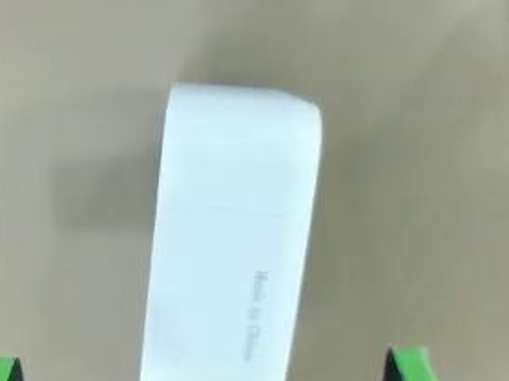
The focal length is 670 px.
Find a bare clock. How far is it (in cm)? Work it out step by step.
Pixel: (230, 279)
Edges: (149, 274), (300, 290)
Size in pixels = sqrt((300 - 149)^2 + (290 - 274)^2) = 152 px
Real size: about 4.6 cm
Depth = focal length * real size / size in pixels = 670 * 4.6 / 152 = 20.3 cm
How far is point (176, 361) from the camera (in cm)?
20.4
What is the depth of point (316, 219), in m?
0.269
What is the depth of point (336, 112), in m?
0.261
